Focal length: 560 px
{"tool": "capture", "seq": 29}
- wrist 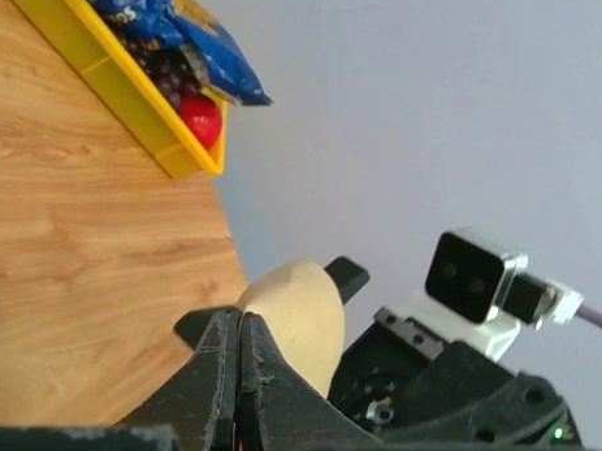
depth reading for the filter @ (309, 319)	190 mm.
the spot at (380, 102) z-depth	776 mm.
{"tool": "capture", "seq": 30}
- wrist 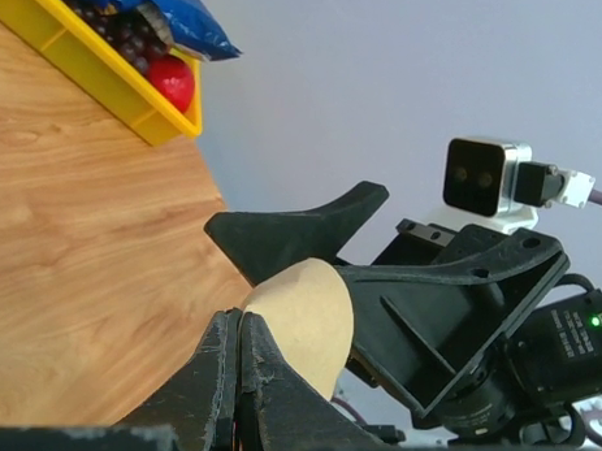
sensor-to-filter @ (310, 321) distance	186 mm.
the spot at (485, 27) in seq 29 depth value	736 mm.
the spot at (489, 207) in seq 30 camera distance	326 mm.
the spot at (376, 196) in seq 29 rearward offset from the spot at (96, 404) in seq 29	356 mm.
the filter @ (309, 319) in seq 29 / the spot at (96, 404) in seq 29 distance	309 mm.
